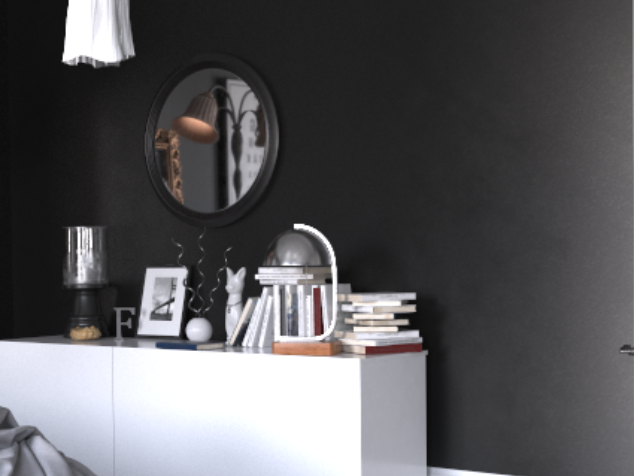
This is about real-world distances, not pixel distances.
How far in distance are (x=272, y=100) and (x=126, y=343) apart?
146 centimetres

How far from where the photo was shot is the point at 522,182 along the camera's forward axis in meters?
6.05

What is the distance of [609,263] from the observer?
583cm

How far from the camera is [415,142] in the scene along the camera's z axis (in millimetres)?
6359

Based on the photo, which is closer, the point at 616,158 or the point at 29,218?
the point at 616,158

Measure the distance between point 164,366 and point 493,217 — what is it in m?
1.70

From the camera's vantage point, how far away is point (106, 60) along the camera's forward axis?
337 centimetres

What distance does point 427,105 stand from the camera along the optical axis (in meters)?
6.32

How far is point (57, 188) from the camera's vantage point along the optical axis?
7735 millimetres

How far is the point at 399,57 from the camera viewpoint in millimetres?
6409

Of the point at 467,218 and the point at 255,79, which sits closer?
the point at 467,218

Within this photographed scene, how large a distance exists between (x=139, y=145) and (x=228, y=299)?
1.26 metres

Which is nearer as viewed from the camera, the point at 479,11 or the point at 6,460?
the point at 6,460

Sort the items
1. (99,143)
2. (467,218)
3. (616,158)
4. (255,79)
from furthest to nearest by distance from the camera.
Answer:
(99,143) → (255,79) → (467,218) → (616,158)

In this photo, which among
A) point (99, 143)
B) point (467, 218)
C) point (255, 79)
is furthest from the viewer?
point (99, 143)

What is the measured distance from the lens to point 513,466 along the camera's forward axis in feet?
19.9

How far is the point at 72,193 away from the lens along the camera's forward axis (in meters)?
7.66

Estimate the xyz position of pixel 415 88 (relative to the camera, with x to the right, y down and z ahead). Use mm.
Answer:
(453, -698, 6360)

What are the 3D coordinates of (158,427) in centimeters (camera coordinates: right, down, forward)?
(-77, 93, 641)

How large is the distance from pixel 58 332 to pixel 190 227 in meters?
1.19

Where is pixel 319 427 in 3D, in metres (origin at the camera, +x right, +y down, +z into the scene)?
(0.01, 0.84, 5.87)

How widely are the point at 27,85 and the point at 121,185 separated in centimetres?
99

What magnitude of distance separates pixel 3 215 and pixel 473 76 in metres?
3.18
